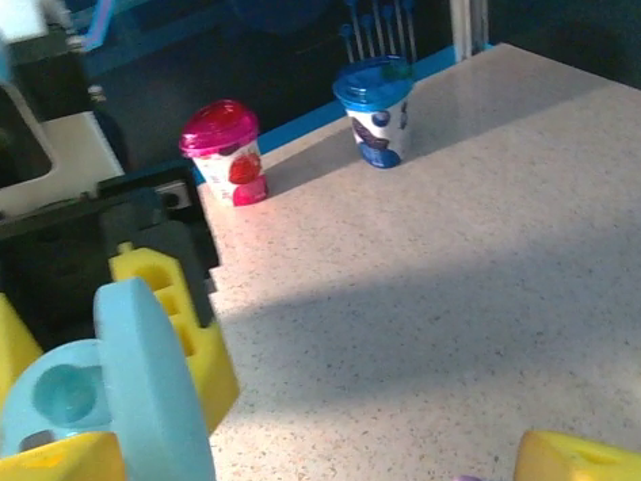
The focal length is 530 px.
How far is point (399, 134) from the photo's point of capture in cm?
63.8

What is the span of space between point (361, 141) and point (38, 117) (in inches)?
20.74

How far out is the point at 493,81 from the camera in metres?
0.762

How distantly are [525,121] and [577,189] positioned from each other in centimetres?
15.0

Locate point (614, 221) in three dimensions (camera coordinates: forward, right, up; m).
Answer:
(0.511, 0.281, 0.018)

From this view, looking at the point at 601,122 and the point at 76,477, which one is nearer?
the point at 76,477

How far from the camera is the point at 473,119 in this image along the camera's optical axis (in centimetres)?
70.3

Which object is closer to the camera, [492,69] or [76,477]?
[76,477]

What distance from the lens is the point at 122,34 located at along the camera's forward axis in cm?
67.4

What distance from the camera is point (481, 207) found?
0.571 meters

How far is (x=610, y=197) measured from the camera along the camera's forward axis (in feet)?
1.761

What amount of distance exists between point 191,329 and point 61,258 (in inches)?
2.49

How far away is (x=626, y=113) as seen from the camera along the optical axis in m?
0.636

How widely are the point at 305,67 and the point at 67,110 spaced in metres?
0.691

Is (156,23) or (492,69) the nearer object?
(156,23)

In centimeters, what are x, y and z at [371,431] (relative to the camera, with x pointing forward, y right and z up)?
(40.6, 4.0, -14.8)

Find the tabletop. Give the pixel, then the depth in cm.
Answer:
(553, 271), 48.3 cm

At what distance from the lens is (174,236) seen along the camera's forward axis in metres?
0.167
